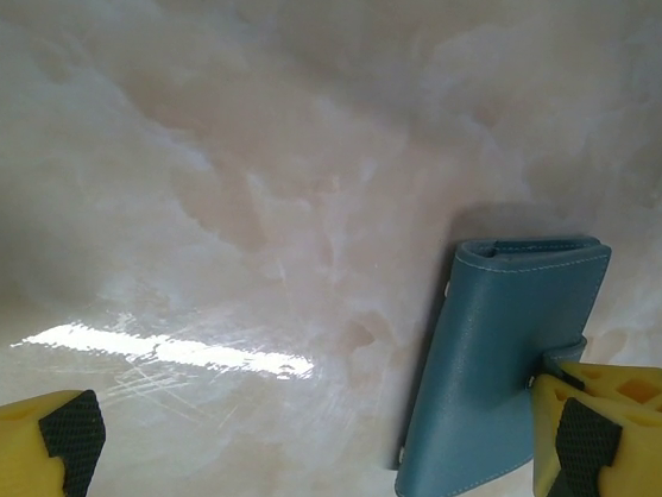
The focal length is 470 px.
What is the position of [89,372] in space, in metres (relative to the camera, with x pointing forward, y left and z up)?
(0.117, 0.061, -0.032)

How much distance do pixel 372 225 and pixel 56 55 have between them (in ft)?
0.29

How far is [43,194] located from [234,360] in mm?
67

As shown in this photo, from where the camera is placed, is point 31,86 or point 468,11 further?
point 468,11

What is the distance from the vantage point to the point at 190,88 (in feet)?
0.34

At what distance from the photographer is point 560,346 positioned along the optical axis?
18.0cm

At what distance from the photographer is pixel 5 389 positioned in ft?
0.36

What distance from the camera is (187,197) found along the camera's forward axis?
0.11 metres

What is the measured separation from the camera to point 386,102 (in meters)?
0.13

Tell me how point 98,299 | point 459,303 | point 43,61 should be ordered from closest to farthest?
1. point 43,61
2. point 98,299
3. point 459,303

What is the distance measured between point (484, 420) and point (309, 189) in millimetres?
112

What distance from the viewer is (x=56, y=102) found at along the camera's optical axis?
93 mm

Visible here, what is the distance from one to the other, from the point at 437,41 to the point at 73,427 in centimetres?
12.5

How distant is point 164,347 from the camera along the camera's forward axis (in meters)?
0.12

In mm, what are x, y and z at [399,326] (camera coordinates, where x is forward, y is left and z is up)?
(161, -24, -27)

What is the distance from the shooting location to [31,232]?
0.10 metres

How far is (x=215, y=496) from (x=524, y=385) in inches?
4.64

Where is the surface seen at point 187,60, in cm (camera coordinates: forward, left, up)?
(10.1, 3.1, 4.1)

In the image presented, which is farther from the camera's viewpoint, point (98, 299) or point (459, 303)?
point (459, 303)

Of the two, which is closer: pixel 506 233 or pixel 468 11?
pixel 468 11

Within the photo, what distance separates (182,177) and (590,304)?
0.16 m

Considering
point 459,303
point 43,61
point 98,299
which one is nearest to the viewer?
point 43,61

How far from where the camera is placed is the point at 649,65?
0.556ft
